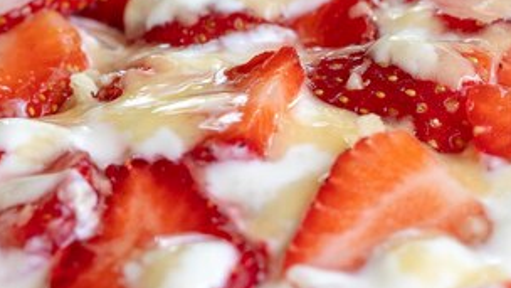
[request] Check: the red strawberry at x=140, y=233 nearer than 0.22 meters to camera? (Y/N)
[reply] N.
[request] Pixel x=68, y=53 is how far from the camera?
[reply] 0.384 meters.
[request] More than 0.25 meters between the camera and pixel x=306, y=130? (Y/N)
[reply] Y.
